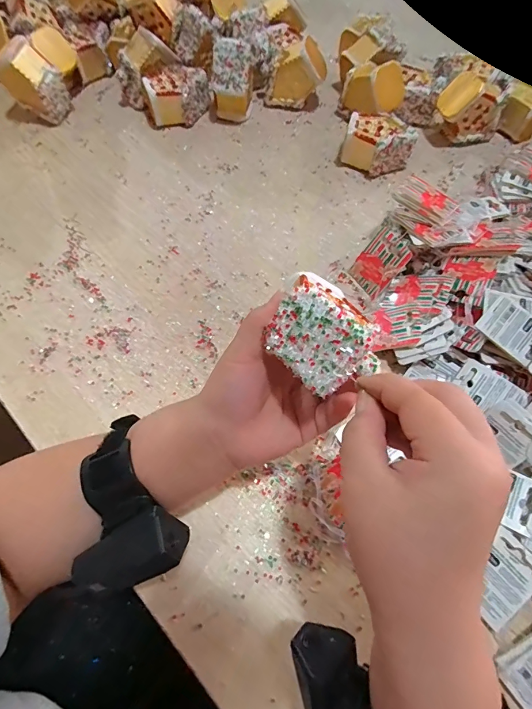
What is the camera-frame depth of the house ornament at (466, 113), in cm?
47.9
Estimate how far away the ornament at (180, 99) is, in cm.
50.2
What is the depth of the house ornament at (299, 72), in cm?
50.4
